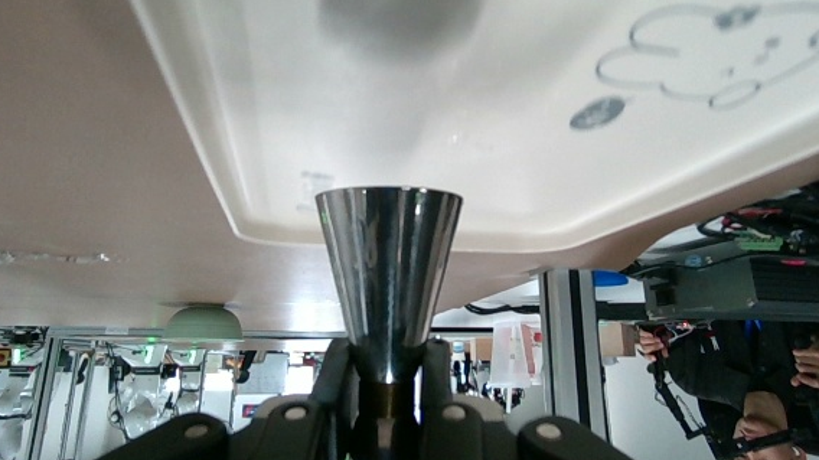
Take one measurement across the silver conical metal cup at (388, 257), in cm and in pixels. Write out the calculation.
Real size ≈ 5.0 cm
Edge pixels: (388, 188), (388, 382)
Size in pixels = 382 − 188 = 194 px
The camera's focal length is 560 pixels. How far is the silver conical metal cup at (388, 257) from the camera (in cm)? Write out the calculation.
Depth = focal length × real size ÷ size in pixels = 560 × 5.0 ÷ 194 = 14.4 cm
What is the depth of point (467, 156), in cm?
24.6
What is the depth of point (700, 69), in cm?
17.3
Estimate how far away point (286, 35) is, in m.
0.153
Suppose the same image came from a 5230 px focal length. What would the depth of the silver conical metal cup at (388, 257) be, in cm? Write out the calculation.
Depth = focal length × real size ÷ size in pixels = 5230 × 5.0 ÷ 194 = 134.8 cm
